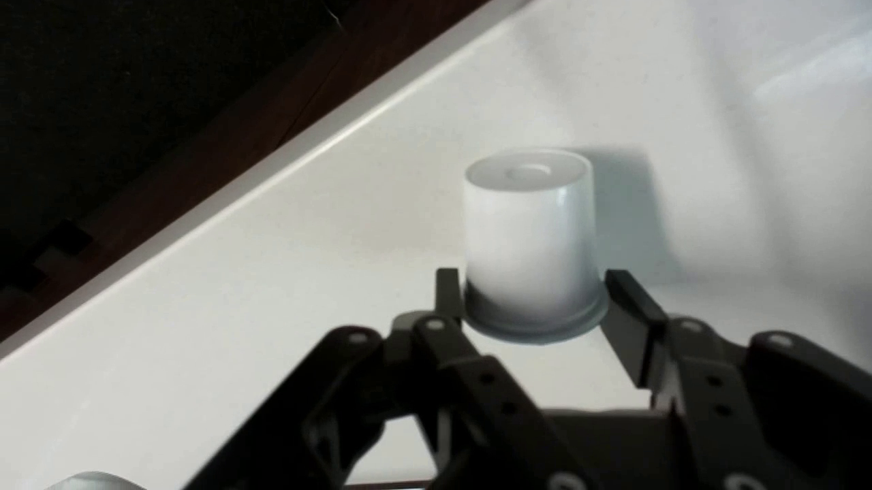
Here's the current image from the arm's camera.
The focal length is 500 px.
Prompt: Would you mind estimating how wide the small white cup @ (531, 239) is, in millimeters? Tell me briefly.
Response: The width of the small white cup @ (531, 239) is 39 millimeters.

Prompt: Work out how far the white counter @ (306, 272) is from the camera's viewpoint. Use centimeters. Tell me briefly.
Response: The distance between the lens and the white counter @ (306, 272) is 20.2 centimeters.

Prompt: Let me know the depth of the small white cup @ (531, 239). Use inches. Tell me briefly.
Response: The camera sees the small white cup @ (531, 239) at a depth of 5.5 inches.

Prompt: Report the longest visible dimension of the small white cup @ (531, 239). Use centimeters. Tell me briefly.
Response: Tip to tip, the small white cup @ (531, 239) measures about 6.1 centimeters.

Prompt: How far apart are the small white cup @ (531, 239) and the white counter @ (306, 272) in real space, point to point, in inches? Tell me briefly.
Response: distance from the small white cup @ (531, 239) to the white counter @ (306, 272) is roughly 4.0 inches

